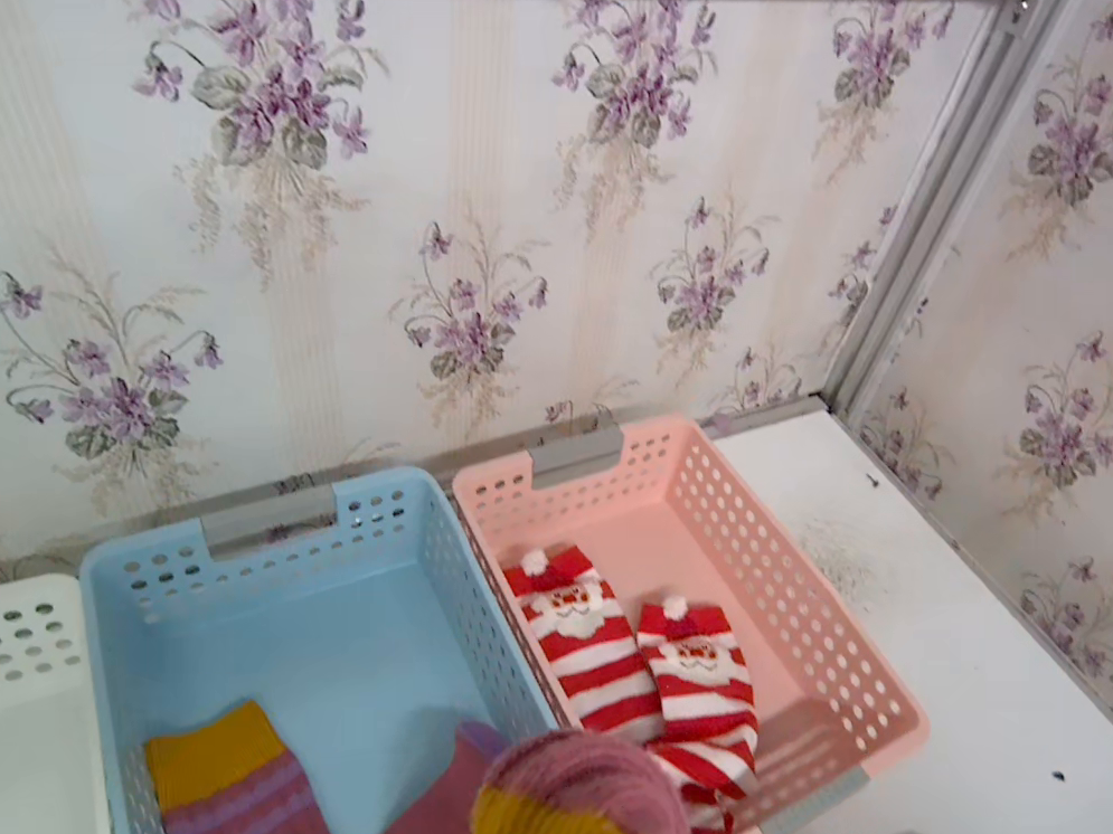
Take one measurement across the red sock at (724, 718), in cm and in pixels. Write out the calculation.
True size ≈ 6.4 cm
Edges: (665, 726), (756, 715)
Size in pixels = sqrt((756 - 665)^2 + (726 - 715)^2) = 92 px
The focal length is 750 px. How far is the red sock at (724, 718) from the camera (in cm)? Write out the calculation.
Distance from the camera = focal length * true size / size in pixels = 750 * 6.4 / 92 = 52.2 cm
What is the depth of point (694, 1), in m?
0.485
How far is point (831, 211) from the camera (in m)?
0.676
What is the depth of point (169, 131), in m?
0.389
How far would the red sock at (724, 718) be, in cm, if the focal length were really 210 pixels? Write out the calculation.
Distance from the camera = focal length * true size / size in pixels = 210 * 6.4 / 92 = 14.6 cm
